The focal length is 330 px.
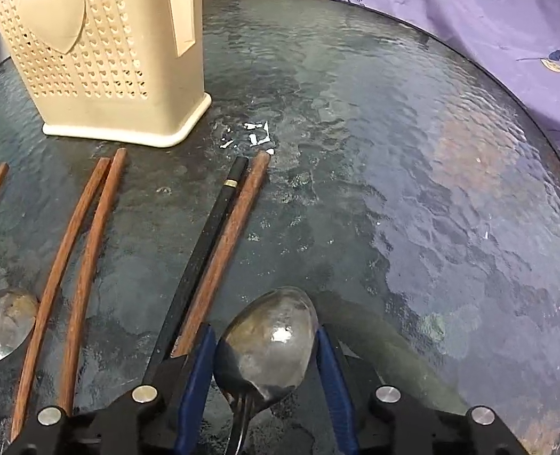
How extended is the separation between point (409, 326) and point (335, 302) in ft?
0.120

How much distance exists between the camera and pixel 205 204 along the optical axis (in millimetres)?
170

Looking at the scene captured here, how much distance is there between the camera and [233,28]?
332mm

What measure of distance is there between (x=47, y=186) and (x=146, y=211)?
0.083m

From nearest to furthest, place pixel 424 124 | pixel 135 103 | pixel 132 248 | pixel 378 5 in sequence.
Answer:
pixel 132 248, pixel 135 103, pixel 424 124, pixel 378 5

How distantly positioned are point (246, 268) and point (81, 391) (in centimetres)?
9.5

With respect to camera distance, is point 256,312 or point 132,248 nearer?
point 256,312

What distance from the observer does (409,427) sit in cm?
6.2

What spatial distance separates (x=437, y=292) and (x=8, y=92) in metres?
0.460

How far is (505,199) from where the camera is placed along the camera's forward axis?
191 millimetres

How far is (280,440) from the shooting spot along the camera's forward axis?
10.6 cm

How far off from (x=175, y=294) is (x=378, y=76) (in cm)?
25.9

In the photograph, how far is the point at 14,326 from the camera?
0.110m

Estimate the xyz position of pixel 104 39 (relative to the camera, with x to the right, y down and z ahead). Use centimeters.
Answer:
(-9.2, -10.3, 13.7)

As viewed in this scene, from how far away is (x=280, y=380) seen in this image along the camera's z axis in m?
0.104

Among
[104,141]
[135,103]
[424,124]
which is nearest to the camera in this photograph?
[135,103]

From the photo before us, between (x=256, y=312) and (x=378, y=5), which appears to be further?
(x=378, y=5)

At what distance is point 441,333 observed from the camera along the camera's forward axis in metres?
0.135

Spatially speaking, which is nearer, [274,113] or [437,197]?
[437,197]

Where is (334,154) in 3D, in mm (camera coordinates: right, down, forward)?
(34, -45, 199)

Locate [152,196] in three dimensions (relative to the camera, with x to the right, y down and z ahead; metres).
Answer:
(-0.070, -0.018, 0.172)

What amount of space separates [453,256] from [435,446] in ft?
0.396

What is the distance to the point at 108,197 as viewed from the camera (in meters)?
0.163
